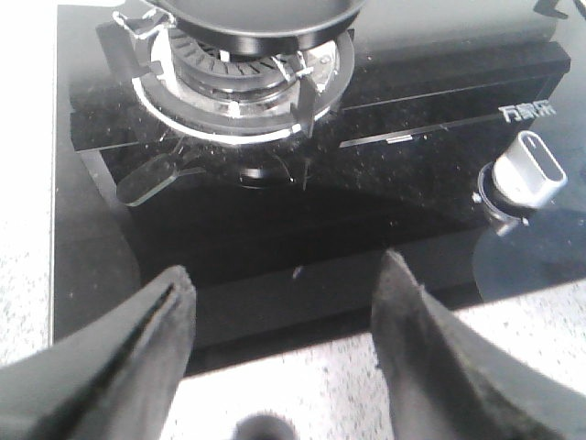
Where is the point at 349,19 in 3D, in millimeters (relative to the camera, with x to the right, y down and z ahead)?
(36, -116, 292)

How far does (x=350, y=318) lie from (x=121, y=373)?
0.696ft

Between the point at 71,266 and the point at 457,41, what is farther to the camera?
the point at 457,41

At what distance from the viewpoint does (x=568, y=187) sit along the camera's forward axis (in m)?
0.33

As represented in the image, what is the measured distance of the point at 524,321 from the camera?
27.8 cm

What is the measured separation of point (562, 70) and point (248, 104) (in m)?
0.28

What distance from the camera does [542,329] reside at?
27.6cm

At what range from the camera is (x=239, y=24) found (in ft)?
0.98

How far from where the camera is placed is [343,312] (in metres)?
0.27

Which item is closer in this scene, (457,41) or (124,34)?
(124,34)

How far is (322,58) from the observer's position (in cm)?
37.5

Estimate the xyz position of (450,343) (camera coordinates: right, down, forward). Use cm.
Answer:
(2.7, 2.5, 7.8)

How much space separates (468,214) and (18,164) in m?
0.32

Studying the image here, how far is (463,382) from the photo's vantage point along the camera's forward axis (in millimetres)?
72

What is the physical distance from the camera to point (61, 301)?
26.8 cm

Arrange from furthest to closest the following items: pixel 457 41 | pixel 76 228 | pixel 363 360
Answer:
pixel 457 41 > pixel 76 228 > pixel 363 360

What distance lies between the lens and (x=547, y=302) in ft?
0.93

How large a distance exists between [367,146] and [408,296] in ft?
0.83

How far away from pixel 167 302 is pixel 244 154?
0.24 metres

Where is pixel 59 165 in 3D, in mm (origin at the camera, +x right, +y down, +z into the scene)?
(-165, -24, 320)

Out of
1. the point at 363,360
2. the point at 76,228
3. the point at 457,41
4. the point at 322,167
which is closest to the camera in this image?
the point at 363,360

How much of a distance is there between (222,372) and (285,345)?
0.04 meters
